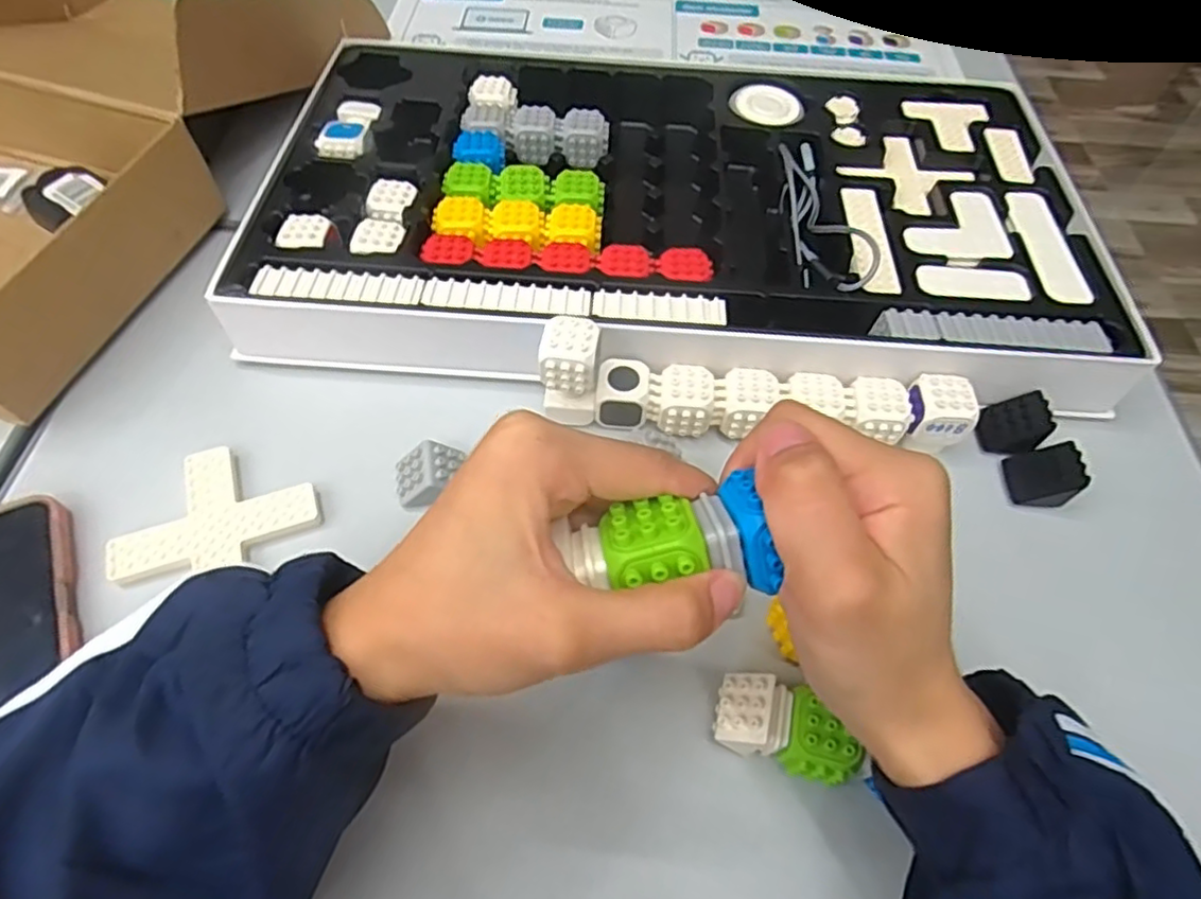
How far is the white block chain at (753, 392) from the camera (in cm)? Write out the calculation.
Edges: (539, 366), (979, 415)
Physical size ≈ 25.1 cm
Apparent size = √((979 − 539)² + (415 − 366)²) = 443 px
Focal length ≈ 680 px
Depth = focal length × physical size / apparent size = 680 × 25.1 / 443 = 38.5 cm
